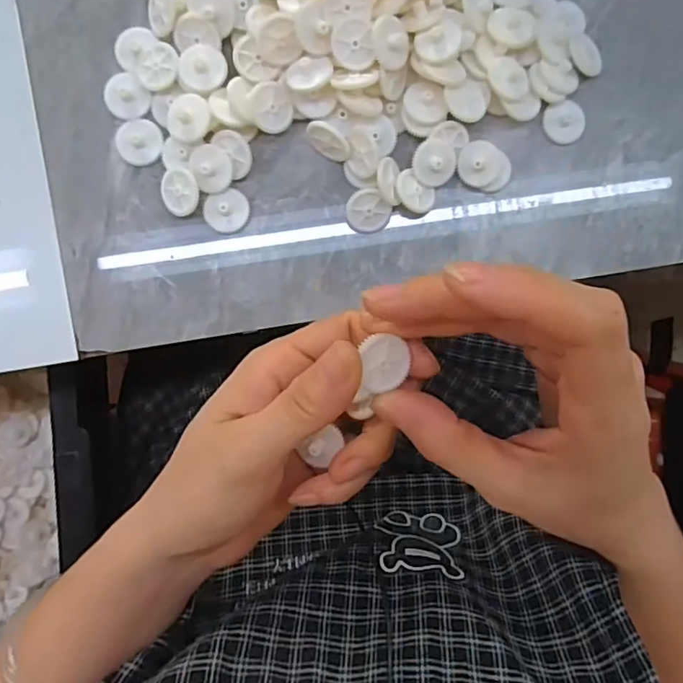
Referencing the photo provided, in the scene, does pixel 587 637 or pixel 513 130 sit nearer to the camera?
pixel 587 637

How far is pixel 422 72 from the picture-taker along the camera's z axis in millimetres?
248

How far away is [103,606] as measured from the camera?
0.23m

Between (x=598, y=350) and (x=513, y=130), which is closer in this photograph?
(x=598, y=350)

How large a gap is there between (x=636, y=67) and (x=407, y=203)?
0.14m

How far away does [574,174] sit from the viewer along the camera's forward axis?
0.27 meters

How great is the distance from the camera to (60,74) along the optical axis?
0.27 meters

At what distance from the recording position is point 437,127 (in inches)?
10.03

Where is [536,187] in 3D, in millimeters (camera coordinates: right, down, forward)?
(101, -79, 269)

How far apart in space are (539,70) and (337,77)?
0.10 m

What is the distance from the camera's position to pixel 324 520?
0.31 metres

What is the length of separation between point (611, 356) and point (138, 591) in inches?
7.89

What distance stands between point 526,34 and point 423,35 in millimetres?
50

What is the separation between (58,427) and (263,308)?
0.587 ft

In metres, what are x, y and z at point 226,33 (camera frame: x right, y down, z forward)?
(-0.053, -0.145, 0.258)

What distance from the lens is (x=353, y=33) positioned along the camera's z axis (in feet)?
0.78

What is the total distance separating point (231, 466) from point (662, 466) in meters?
0.51

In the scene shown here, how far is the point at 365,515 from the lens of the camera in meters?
0.31

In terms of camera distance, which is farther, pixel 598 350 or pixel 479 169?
pixel 479 169

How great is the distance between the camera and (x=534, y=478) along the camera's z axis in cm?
18.8

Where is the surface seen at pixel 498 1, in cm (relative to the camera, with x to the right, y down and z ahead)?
(7.6, -16.5, 25.2)

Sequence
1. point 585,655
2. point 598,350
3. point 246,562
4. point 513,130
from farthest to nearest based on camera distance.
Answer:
point 246,562
point 513,130
point 585,655
point 598,350

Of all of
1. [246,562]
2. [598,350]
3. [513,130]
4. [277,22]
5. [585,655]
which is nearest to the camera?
[598,350]
